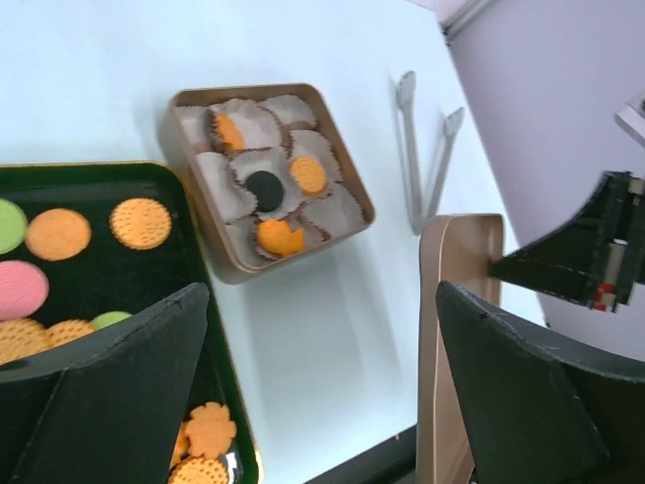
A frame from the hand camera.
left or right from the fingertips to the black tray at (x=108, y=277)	Left.
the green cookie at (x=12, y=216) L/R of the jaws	Left.
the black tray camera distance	0.331 meters.
